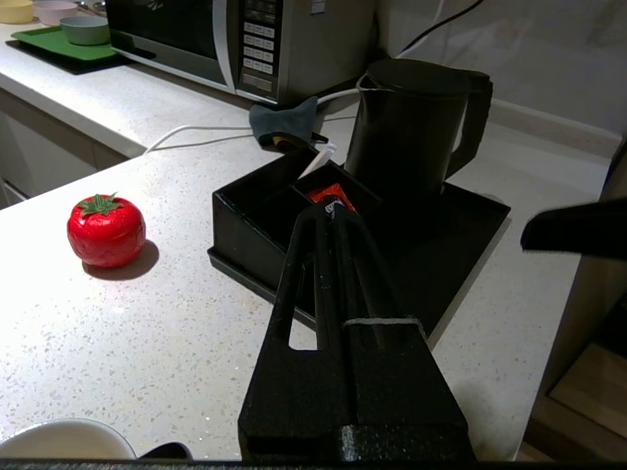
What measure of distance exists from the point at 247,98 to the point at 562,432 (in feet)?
3.947

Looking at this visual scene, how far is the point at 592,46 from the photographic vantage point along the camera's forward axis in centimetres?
76.5

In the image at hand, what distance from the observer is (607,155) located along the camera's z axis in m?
0.797

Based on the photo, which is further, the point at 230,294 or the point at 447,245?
the point at 447,245

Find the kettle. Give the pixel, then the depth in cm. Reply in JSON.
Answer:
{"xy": [415, 128], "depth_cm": 45.6}

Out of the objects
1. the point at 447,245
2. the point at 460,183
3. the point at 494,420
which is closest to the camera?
the point at 494,420

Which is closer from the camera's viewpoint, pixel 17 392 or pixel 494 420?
pixel 17 392

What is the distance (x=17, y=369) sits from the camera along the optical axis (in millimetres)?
334

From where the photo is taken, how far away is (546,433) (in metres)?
1.215

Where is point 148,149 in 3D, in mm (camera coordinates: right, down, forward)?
(-256, -134, 639)

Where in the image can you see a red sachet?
(332, 196)

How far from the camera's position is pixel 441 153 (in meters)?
0.489

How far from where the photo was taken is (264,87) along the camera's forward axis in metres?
0.724

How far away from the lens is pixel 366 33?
0.855m

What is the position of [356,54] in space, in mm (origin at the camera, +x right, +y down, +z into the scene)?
(84, -364, 854)

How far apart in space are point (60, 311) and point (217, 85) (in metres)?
0.529

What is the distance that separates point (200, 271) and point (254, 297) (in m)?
0.069

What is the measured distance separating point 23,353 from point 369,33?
817mm

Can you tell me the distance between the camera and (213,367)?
36.2 centimetres

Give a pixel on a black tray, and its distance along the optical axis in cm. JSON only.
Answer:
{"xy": [258, 216], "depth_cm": 42.4}
